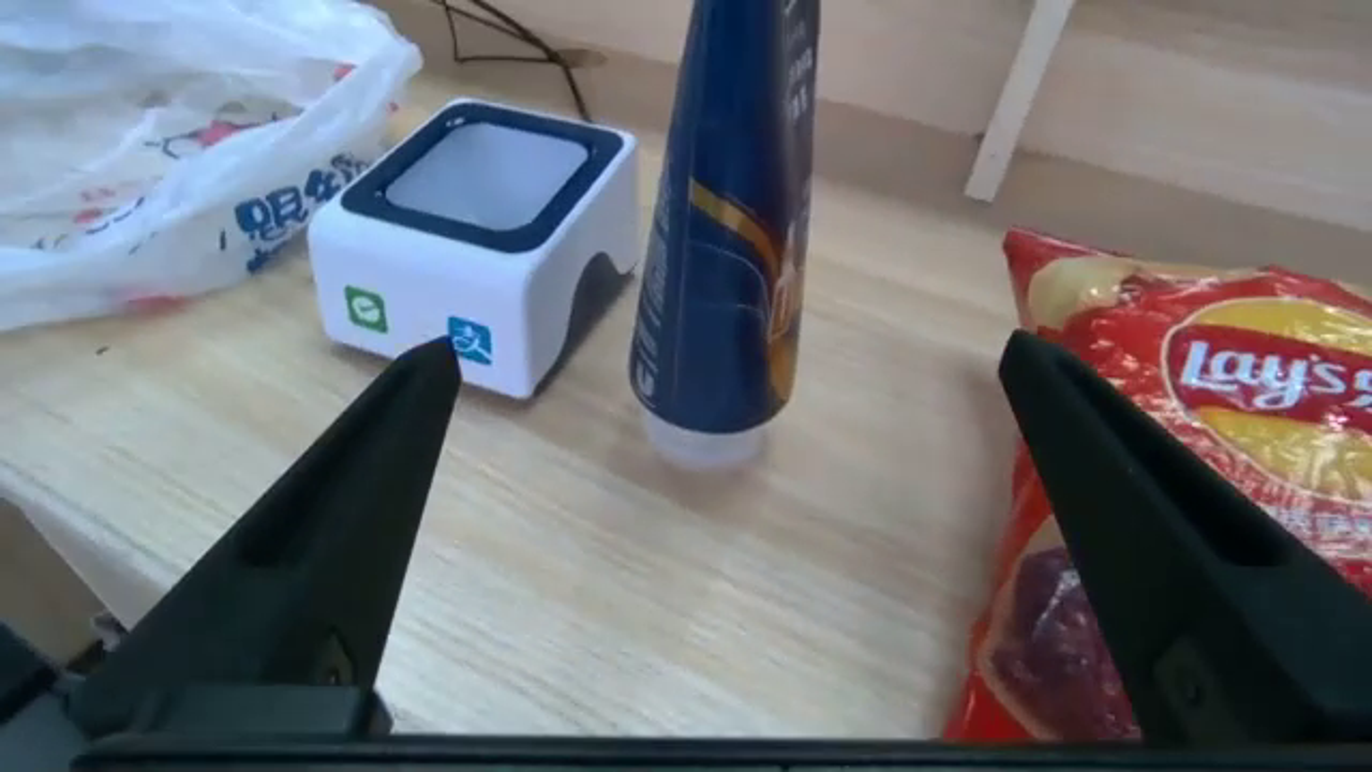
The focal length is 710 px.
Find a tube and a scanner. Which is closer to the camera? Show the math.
Tube: at (729, 236), depth ≈ 18.6 cm
Scanner: at (476, 243), depth ≈ 25.4 cm
Comparison: 18.6 < 25.4
Answer: tube
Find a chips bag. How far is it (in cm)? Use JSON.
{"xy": [1265, 447], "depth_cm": 18.5}
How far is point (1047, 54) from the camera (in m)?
0.386
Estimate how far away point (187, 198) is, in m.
0.296
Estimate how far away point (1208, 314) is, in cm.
22.1
